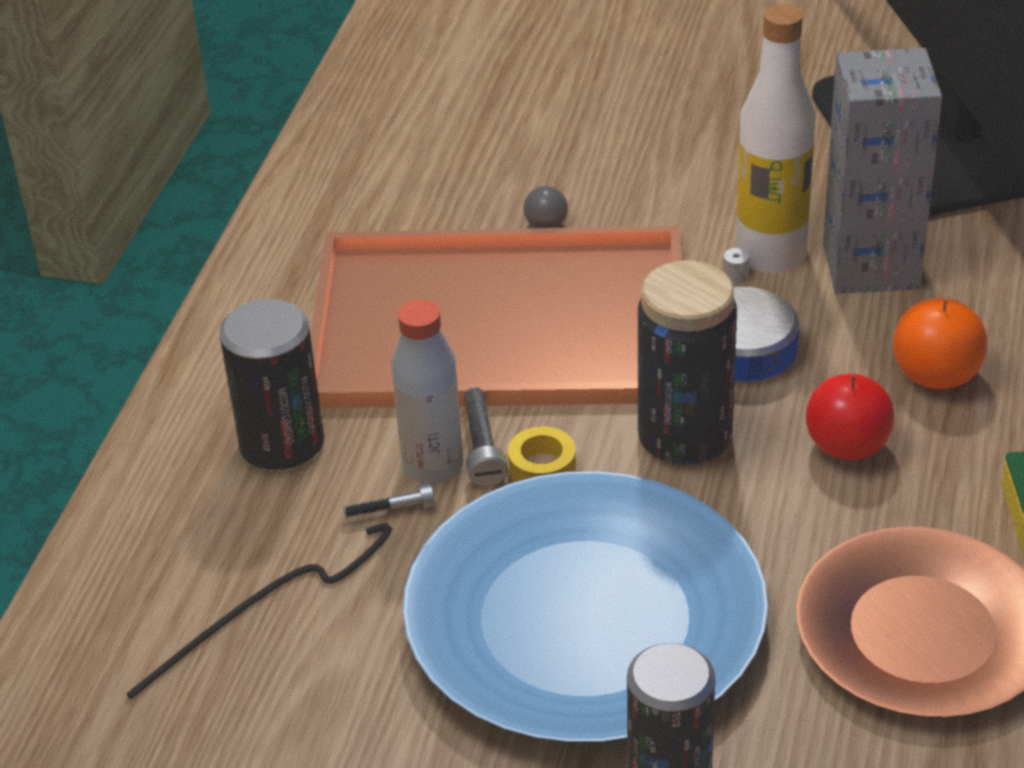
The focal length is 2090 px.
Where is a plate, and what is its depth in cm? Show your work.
Position in the image: (577, 599)
Edge pixels: (403, 606), (767, 606)
Apparent span = 767 - 403 = 364 px
Physical span ~ 25.2 cm
Depth = focal length * physical span / apparent span = 2090 * 25.2 / 364 = 144.7 cm
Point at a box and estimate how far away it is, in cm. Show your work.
Position in the image: (880, 169)
Edge pixels: (873, 291), (890, 50)
Apparent span = sqrt((890 - 873)**2 + (291 - 50)**2) = 242 px
Physical span ~ 20.1 cm
Depth = focal length * physical span / apparent span = 2090 * 20.1 / 242 = 173.6 cm
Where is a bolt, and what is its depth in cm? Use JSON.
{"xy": [484, 452], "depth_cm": 155.4}
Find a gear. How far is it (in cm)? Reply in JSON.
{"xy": [736, 265], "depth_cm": 172.7}
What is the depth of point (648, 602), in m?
1.471
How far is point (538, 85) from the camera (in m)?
1.974
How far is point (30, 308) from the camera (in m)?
3.268
